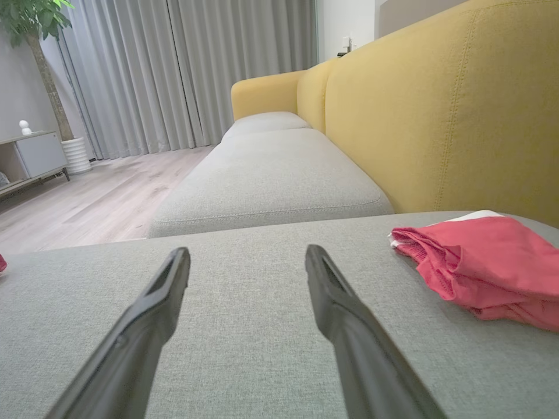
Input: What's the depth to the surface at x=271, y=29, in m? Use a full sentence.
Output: Along the camera's viewing axis, the surface at x=271, y=29 is 3.26 m out.
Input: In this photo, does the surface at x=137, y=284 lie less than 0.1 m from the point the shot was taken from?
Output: No
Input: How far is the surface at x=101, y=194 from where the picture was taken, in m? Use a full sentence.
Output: The camera's distance to the surface at x=101, y=194 comes out to 2.07 m.
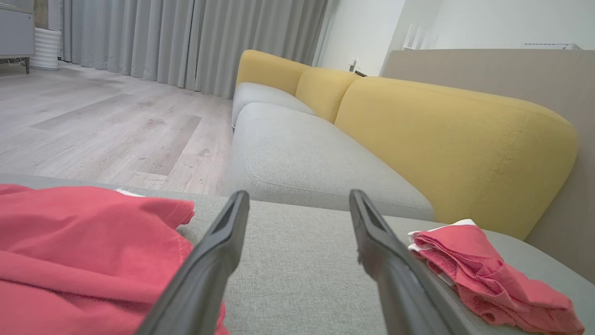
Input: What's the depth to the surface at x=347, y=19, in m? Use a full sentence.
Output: Along the camera's viewing axis, the surface at x=347, y=19 is 2.56 m out.
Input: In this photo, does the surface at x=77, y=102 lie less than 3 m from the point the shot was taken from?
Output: Yes
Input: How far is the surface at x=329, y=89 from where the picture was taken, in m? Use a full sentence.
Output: The camera's distance to the surface at x=329, y=89 comes out to 1.81 m.
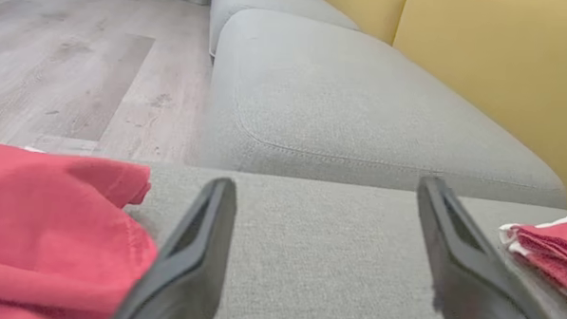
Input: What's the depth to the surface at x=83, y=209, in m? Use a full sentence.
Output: Along the camera's viewing axis, the surface at x=83, y=209 is 0.24 m out.
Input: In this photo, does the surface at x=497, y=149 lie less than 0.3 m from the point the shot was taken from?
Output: No
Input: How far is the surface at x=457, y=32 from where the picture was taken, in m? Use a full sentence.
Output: The camera's distance to the surface at x=457, y=32 comes out to 1.23 m.
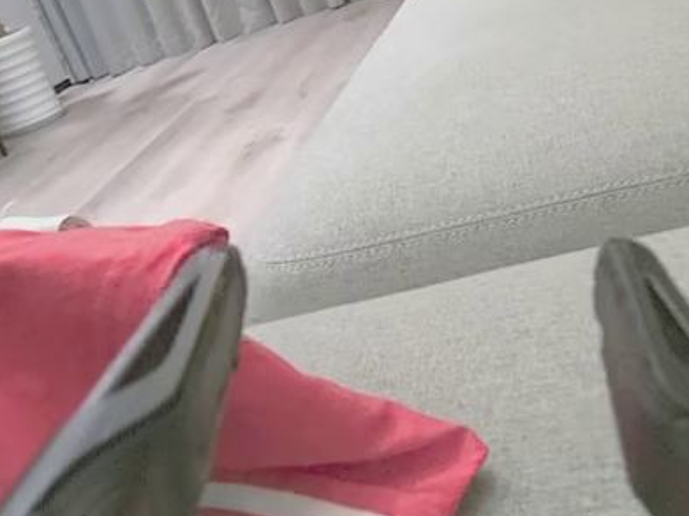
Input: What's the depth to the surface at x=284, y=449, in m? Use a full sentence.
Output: Along the camera's viewing axis, the surface at x=284, y=449 is 0.26 m out.
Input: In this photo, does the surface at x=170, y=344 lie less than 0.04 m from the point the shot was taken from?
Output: No
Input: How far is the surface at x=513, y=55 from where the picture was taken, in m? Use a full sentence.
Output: The camera's distance to the surface at x=513, y=55 comes out to 0.75 m.
